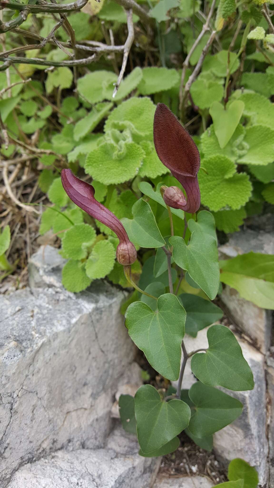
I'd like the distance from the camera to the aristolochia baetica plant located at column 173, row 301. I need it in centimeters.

Approximately 18.3 centimetres.

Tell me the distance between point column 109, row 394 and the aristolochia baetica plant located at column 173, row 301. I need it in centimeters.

Approximately 10.4 centimetres.

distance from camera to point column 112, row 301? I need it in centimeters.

Approximately 25.7 centimetres.

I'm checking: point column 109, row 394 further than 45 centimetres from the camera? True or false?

False.

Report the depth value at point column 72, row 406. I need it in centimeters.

Approximately 23.3 centimetres.

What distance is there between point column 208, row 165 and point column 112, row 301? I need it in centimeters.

Approximately 9.9 centimetres.

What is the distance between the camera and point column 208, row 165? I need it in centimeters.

Approximately 24.6 centimetres.

